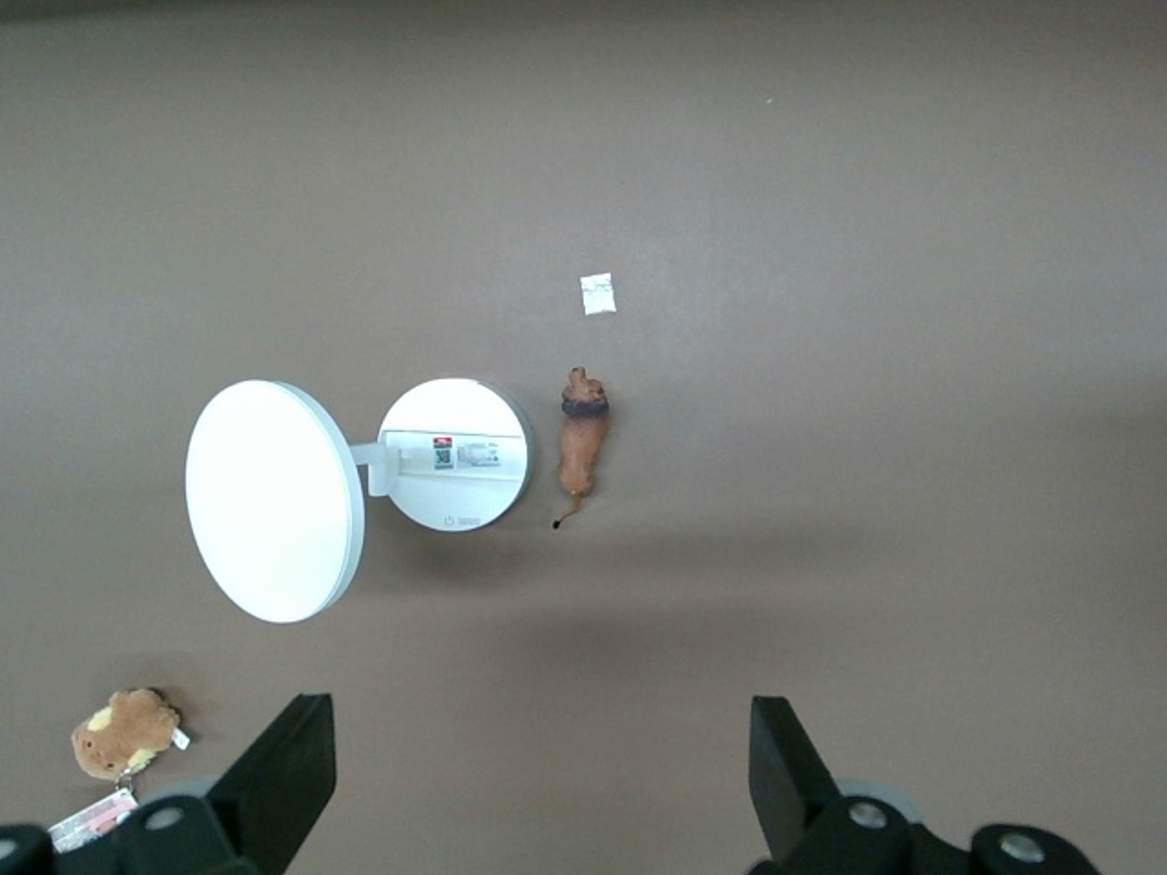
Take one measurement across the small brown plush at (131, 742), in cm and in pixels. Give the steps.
True size ≈ 5.9 cm
Opposite edges: (108, 706), (146, 766)
Size in pixels = √((146 - 108)² + (766 - 706)²) = 71 px
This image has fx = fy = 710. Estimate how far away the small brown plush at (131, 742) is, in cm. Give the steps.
Depth = focal length · true size / size in pixels = 710 · 5.9 / 71 = 59.0 cm
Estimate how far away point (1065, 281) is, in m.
0.526
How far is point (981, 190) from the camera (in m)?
0.525
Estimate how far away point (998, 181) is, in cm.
52.3
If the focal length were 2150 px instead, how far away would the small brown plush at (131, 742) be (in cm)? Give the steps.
Depth = focal length · true size / size in pixels = 2150 · 5.9 / 71 = 178.7 cm
